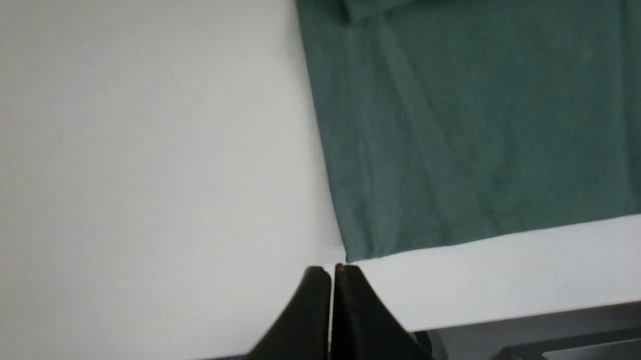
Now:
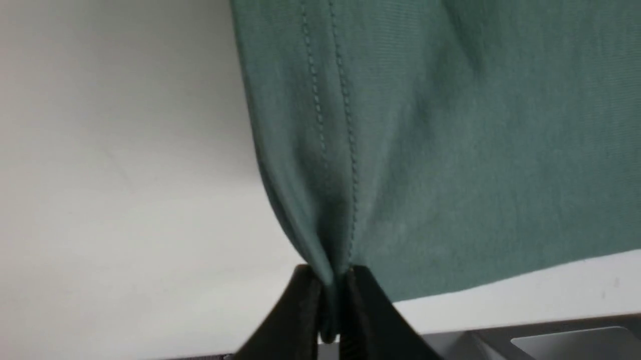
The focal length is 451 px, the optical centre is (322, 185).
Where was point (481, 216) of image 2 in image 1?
[465, 243]
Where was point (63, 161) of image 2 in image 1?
[199, 223]
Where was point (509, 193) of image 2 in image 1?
[482, 226]
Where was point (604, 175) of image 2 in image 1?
[547, 211]
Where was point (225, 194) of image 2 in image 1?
[296, 238]
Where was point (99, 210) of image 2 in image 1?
[220, 252]
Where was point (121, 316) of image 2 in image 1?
[232, 322]
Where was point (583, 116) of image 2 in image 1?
[524, 174]
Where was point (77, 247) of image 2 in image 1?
[206, 277]
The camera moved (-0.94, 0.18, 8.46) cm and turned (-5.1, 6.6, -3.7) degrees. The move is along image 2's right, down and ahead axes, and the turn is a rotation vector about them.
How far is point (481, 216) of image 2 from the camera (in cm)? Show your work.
Same point in image 1: (465, 243)
Lens distortion: small
Corrected for the turn = (465, 243) rotated by (5.1, -6.6, 3.7) degrees = (406, 209)
Parallax in x = 406 - 481 = -75 px
Pixels from centre = 406 - 322 = 84 px
Depth = (focal length × move right - pixels from centre × move ahead) / parallax = (451 × (-0.94) - 84 × 8.46) / (-75) = (-423.94 - 710.64) / (-75) = -1134.58 / (-75) = 15.1 cm
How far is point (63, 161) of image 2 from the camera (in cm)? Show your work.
Same point in image 1: (199, 223)
Lens distortion: small
Corrected for the turn = (199, 223) rotated by (5.1, -6.6, 3.7) degrees = (141, 173)
Parallax in x = 141 - 63 = 78 px
Pixels from centre = 141 - 322 = -181 px
Depth = (focal length × move right - pixels from centre × move ahead) / parallax = (451 × (-0.94) - (-181) × 8.46) / 78 = (-423.94 - (-1531.26)) / 78 = 1107.32 / 78 = 14.2 cm
